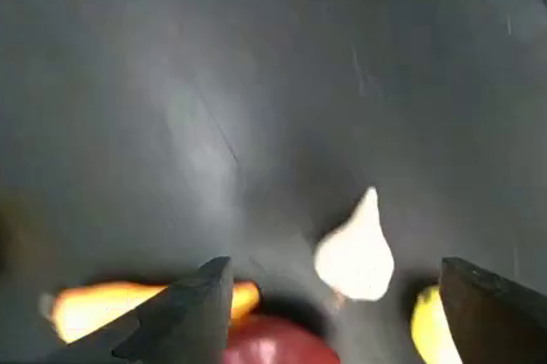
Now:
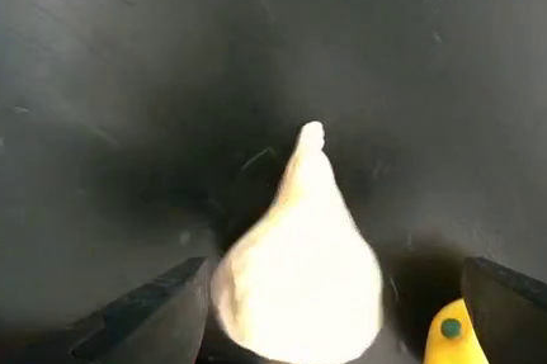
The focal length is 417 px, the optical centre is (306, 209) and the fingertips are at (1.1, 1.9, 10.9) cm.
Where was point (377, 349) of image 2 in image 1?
[386, 302]
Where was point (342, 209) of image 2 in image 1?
[379, 231]
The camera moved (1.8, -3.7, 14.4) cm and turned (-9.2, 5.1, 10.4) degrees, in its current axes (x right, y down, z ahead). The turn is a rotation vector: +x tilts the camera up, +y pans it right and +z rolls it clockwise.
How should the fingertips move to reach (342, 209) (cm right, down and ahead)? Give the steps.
Match in image 1: (379, 231)
Lens distortion: small
With the camera's turn undone = (379, 231) rotated by (9.2, -5.1, -10.4) degrees = (338, 154)
Parallax in y = 154 − 209 = -55 px
Pixels from centre = 154 − 209 = -55 px
Depth = (focal length × move down − pixels from centre × move ahead) / parallax = (417 × (-3.7) − (-55) × 14.4) / (-55) = (-1542.9 − (-792)) / (-55) = -750.9 / (-55) = 13.7 cm
Right of the camera = (x − centre x) × depth / focal length = (342 − 306) × 13.7 / 417 = 1.2 cm
Down from the camera = (y − centre y) × depth / focal length = (209 − 209) × 13.7 / 417 = 0.0 cm
Offset = (right, down, depth) − fingertips = (1.2, 0.0, 13.7) − (1.1, 1.9, 10.9) = (0.1, -1.9, 2.8) cm
Between the fingers? no
